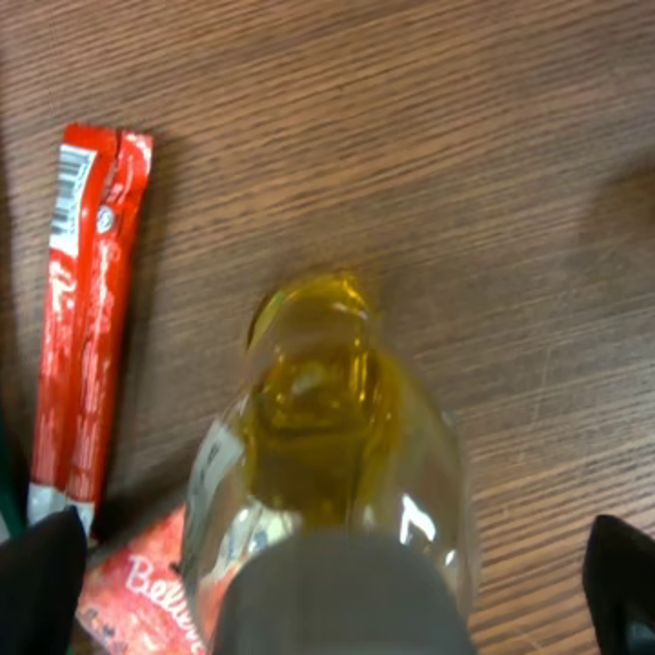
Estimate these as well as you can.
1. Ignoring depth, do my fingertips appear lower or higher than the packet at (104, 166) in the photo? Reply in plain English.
In the photo, the fingertips appear lower than the packet at (104, 166).
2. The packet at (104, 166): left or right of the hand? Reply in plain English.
Relative to the end effector, the packet at (104, 166) falls on the left.
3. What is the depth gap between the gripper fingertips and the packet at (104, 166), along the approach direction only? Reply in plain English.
The gripper's remaining advance to be level with the packet at (104, 166) is 11.5 cm.
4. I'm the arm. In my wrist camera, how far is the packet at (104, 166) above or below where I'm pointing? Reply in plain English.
According to the wrist camera, the packet at (104, 166) sits relative to the claw's center line at 4.0 cm up.
